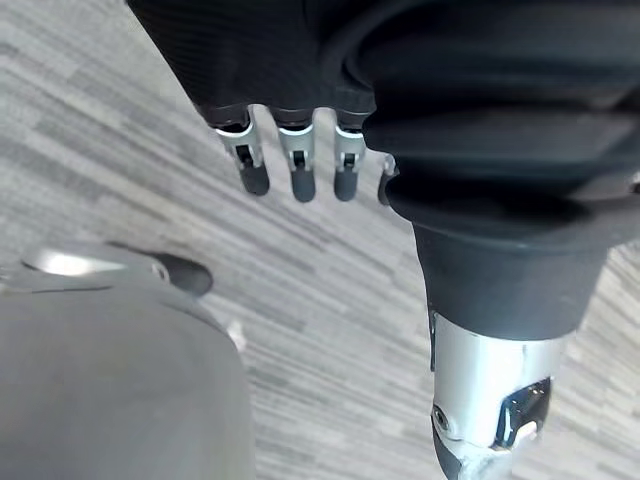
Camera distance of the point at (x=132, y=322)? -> 185 millimetres
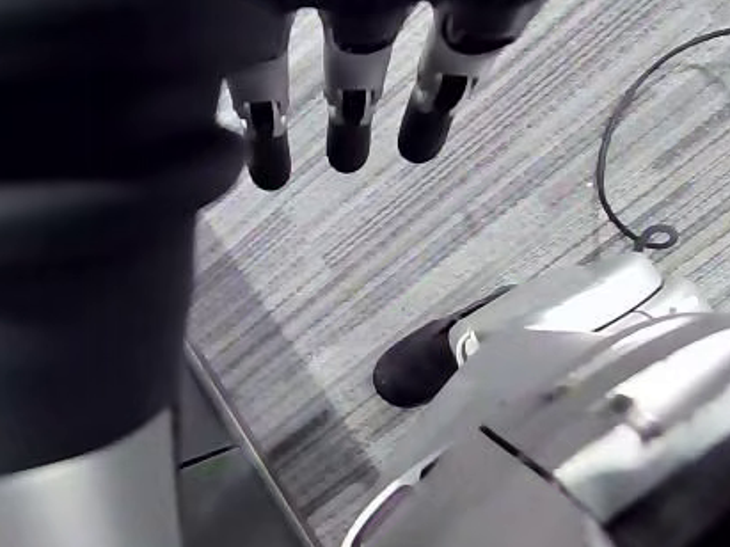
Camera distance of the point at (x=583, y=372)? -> 119 millimetres
